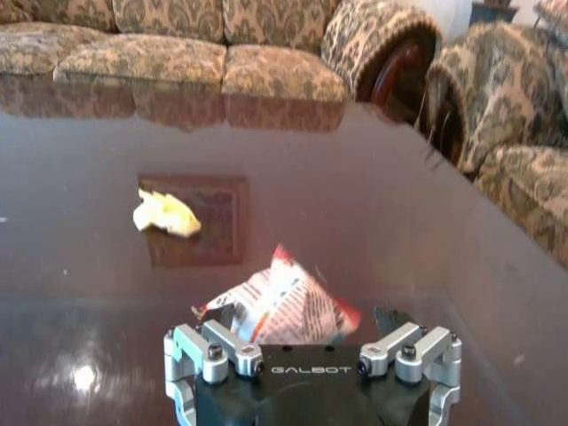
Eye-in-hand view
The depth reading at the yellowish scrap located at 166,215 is 35.1 centimetres.
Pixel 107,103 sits 63.4 centimetres from the camera.
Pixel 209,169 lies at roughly 47.2 centimetres from the camera.
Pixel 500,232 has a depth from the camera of 43.1 centimetres.
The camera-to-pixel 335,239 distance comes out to 37.5 centimetres.
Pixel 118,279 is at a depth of 28.7 centimetres.
